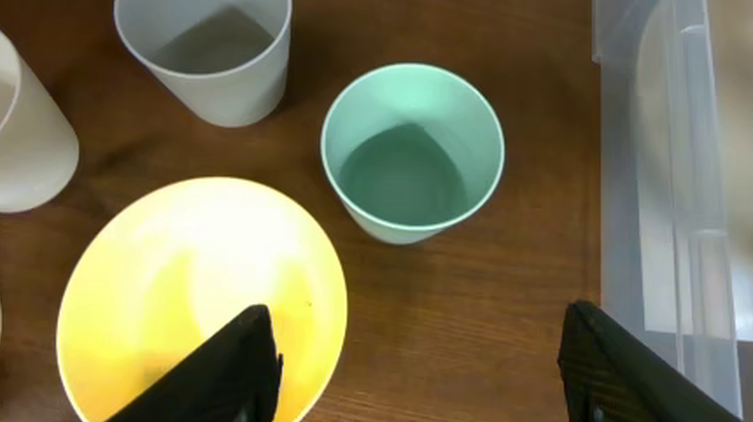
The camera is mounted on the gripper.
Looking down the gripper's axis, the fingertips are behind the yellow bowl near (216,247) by 16.6 cm.
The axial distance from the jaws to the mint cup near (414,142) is 21.7 cm.
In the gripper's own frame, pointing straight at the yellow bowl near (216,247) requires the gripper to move down.
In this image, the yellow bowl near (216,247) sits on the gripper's left.
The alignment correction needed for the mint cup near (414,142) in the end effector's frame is 0.6 cm left and 7.5 cm down.
